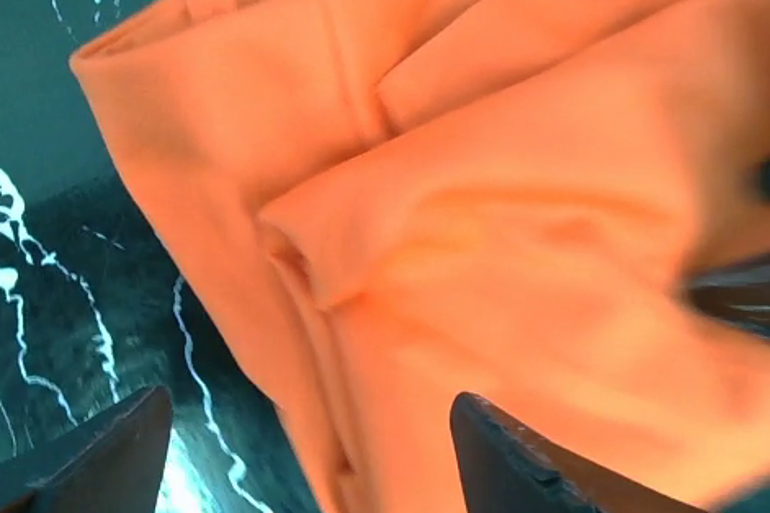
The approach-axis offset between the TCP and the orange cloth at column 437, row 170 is 0.061 m.
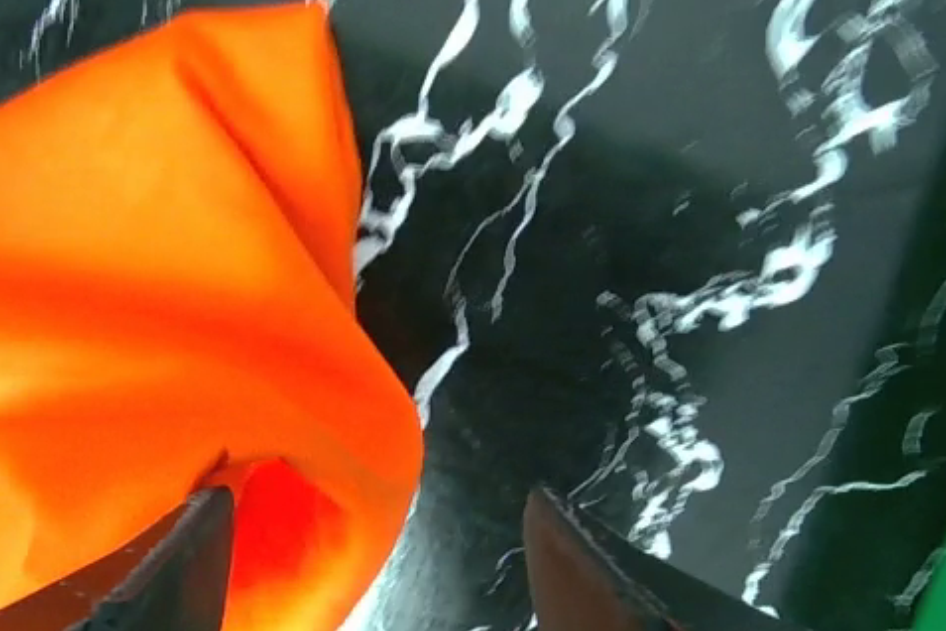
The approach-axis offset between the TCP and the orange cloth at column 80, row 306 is 0.090 m.
